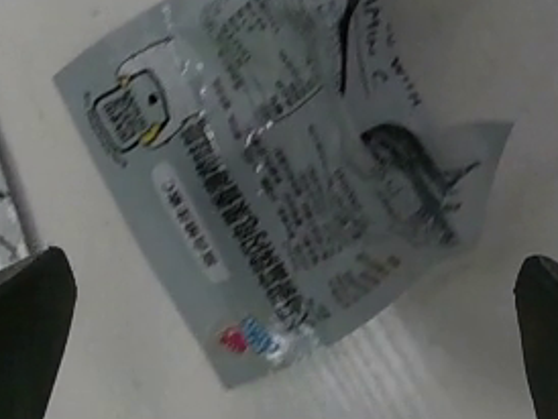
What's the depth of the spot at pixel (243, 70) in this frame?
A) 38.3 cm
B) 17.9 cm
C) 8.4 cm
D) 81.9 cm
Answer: B
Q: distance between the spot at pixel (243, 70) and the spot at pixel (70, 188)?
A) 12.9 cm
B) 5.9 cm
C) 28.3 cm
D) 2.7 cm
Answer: B
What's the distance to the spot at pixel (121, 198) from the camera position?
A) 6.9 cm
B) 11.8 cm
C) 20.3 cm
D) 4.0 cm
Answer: C
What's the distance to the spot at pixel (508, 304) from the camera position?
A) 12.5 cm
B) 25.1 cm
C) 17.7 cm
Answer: C
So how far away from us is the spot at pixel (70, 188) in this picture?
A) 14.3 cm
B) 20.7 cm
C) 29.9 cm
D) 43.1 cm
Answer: B
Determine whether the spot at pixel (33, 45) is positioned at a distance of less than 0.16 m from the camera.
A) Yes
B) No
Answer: B
